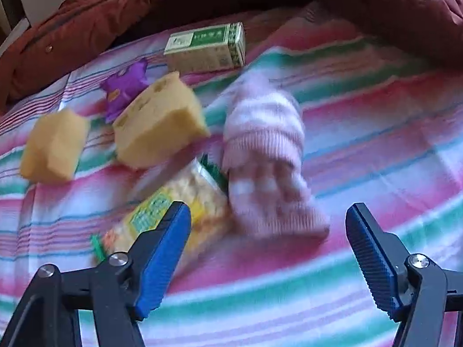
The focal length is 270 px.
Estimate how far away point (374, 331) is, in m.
0.119
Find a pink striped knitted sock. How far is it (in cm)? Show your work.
Location: (268, 160)
Opposite edges: (223, 170), (303, 149)
Apparent span = sqrt((303 - 223)**2 + (170 - 149)**2) = 83 px
Physical span ~ 5.0 cm
Distance = focal length * physical span / apparent span = 270 * 5.0 / 83 = 16.3 cm
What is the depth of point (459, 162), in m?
0.167
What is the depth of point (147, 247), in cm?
8.0
